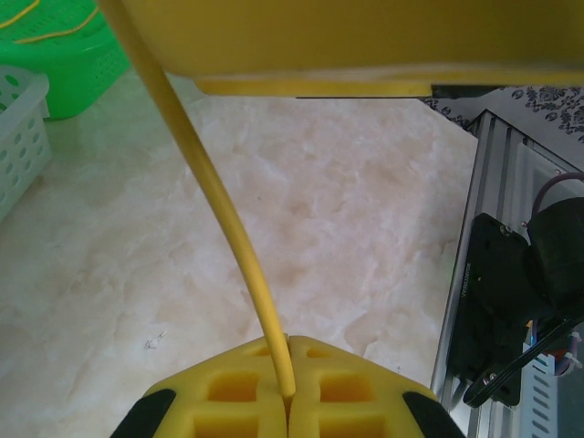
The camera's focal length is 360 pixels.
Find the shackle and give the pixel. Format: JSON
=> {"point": null}
